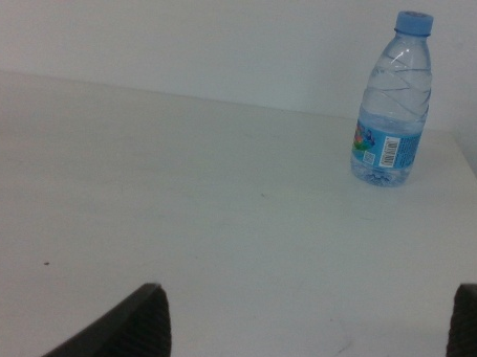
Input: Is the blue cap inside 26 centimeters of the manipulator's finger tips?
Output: No
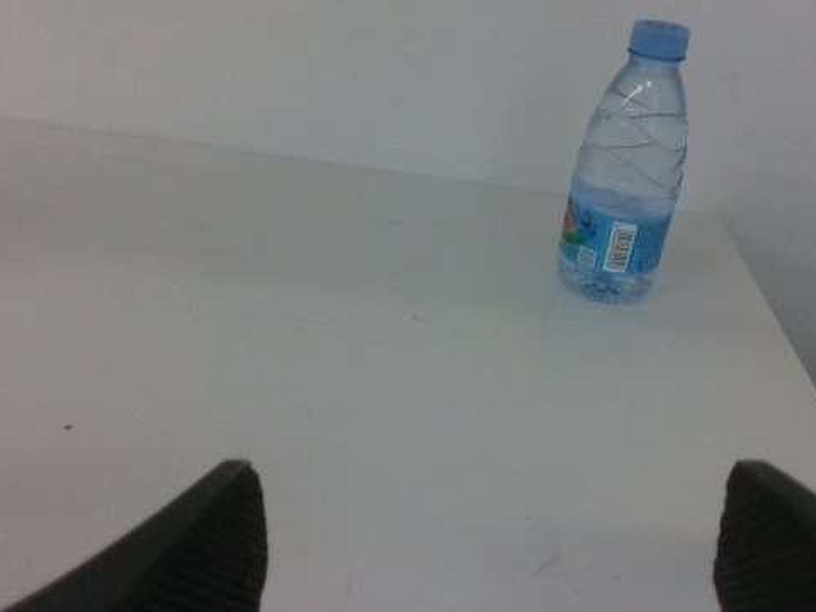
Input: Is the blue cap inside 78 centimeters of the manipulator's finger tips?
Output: Yes
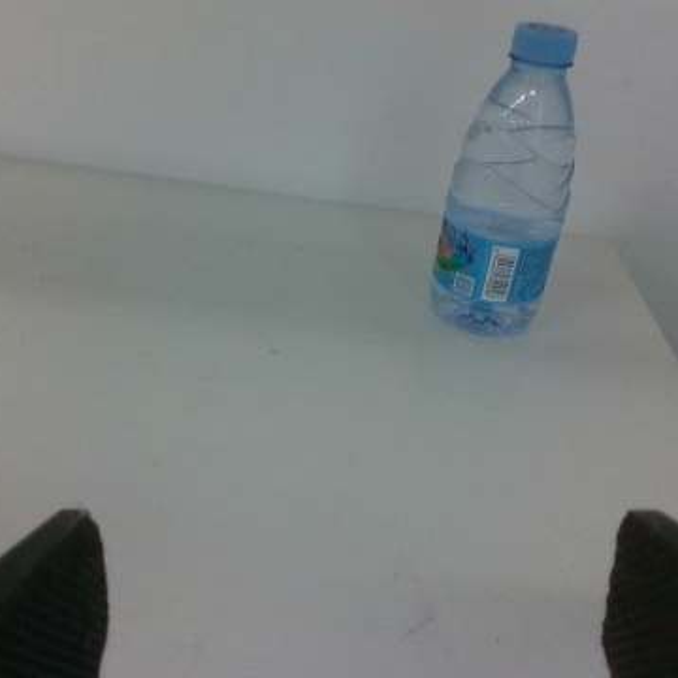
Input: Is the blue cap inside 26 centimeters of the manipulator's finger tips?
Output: No
